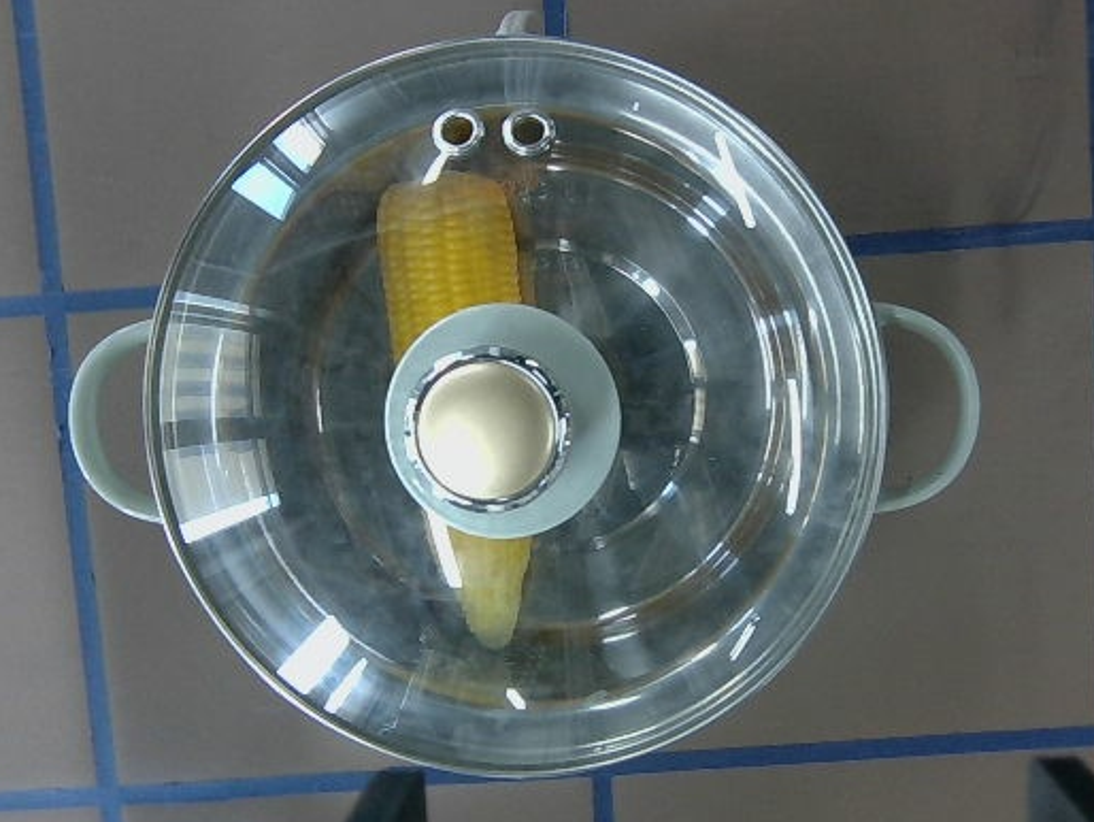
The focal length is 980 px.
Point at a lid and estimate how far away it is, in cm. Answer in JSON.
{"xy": [520, 397], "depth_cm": 25.7}
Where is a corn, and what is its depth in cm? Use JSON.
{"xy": [443, 233], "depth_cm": 35.7}
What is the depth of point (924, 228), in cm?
44.8
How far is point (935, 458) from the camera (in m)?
0.458
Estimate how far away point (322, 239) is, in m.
0.337
